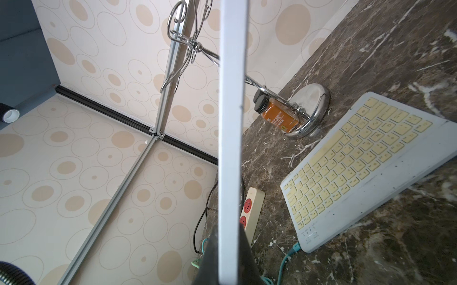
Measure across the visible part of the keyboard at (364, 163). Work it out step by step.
Real size ≈ 14.9 cm
Edge pixels: (337, 123), (388, 199)
Size in pixels = sqrt((388 - 337)^2 + (199 - 123)^2) = 92 px
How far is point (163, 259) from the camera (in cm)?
68.5
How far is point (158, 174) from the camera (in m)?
0.86
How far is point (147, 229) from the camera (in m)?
0.71
